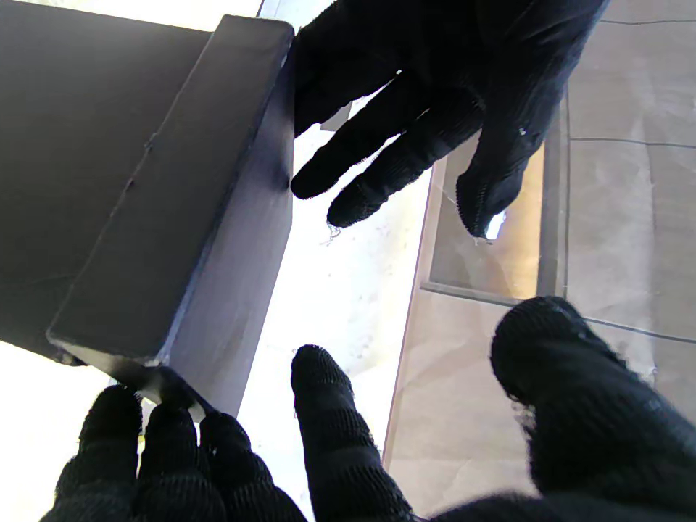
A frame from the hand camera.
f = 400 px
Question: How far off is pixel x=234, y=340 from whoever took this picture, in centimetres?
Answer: 13.6 centimetres

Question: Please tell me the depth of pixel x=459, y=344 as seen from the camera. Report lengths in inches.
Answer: 17.7 inches

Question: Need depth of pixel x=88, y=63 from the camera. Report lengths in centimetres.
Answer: 14.9 centimetres

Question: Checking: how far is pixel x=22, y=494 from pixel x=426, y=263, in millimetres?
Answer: 471 millimetres

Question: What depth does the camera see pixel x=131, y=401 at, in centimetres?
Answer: 10.8 centimetres

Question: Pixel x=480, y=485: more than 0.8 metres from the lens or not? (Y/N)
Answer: N

